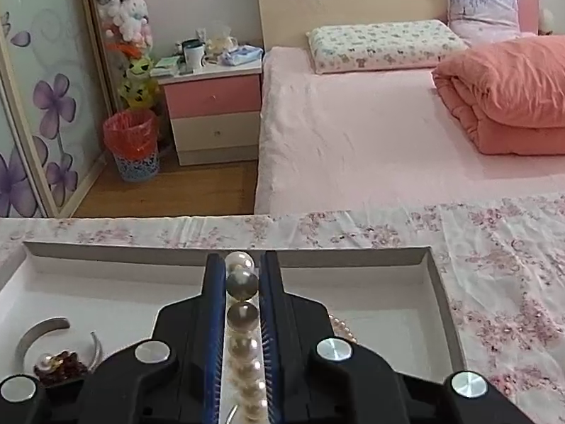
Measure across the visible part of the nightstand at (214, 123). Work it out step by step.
True size ≈ 46.4 cm
Edges: (208, 65), (219, 162)
Size in the image = √((219 - 208)² + (162 - 65)²) = 98 px
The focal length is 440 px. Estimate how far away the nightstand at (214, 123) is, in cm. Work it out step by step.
Distance = focal length · true size / size in the image = 440 · 46.4 / 98 = 208.3 cm
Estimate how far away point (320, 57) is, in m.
1.701
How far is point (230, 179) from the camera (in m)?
1.956
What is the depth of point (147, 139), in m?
1.976
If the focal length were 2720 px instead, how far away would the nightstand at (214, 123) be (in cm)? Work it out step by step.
Distance = focal length · true size / size in the image = 2720 · 46.4 / 98 = 1287.8 cm
